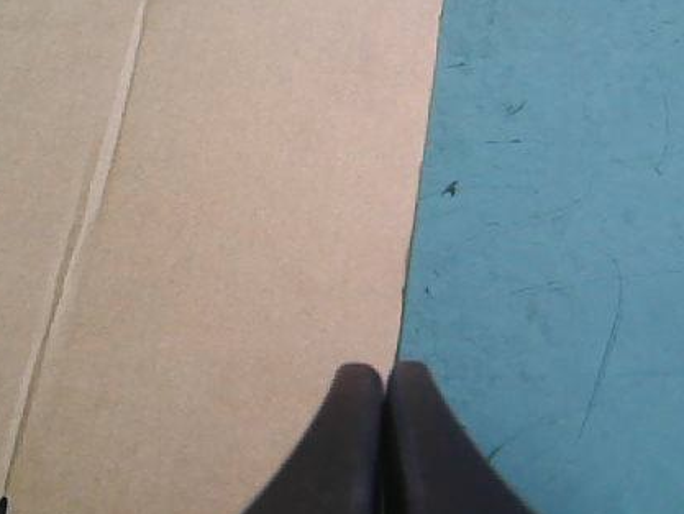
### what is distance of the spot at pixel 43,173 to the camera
Roughly 24.9 centimeters.

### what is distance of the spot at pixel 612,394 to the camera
Roughly 22.0 centimeters.

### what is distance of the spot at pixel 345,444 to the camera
Roughly 9.5 centimeters.

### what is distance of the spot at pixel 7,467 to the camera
Roughly 22.7 centimeters.

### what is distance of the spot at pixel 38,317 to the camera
Roughly 23.7 centimeters.

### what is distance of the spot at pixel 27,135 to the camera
Roughly 25.3 centimeters.

